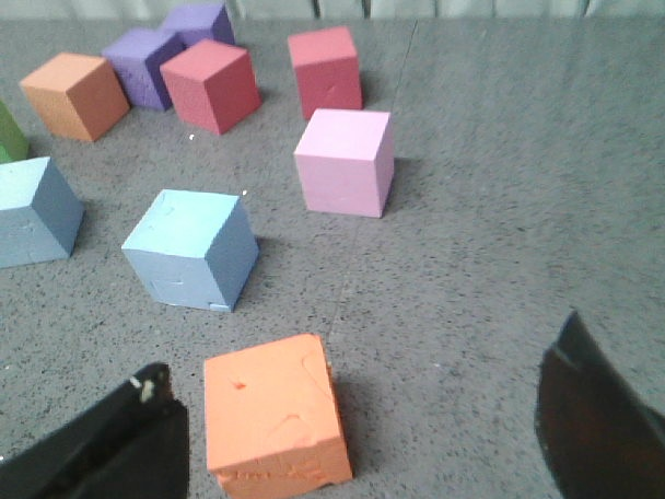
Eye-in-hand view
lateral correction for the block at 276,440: left
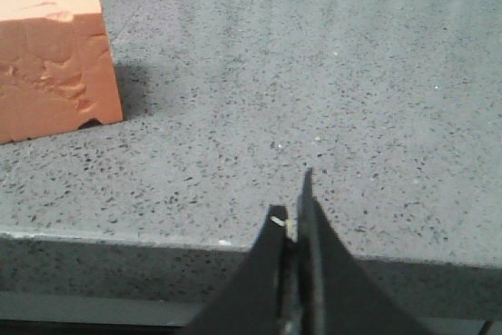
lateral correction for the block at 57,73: left
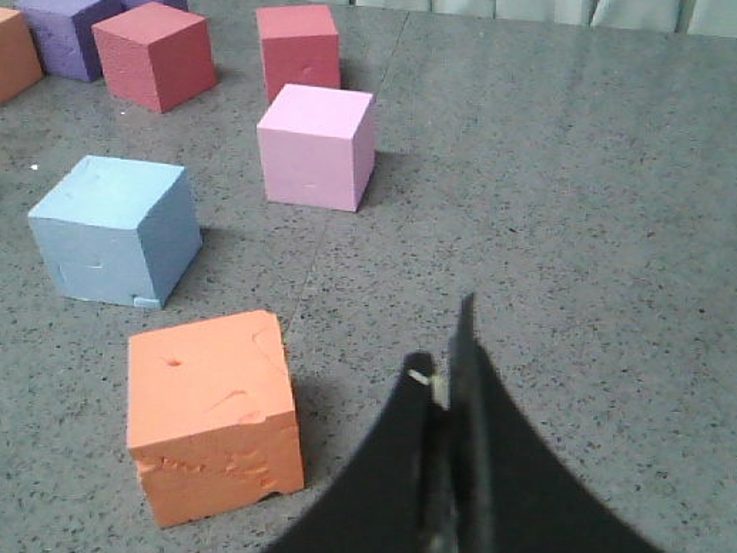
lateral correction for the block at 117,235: left
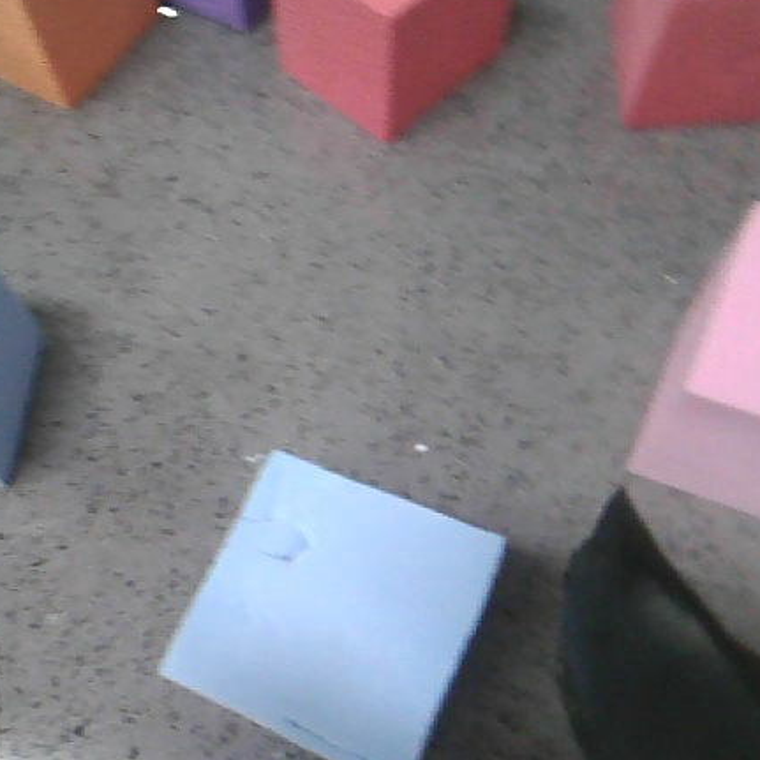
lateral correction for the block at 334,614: right
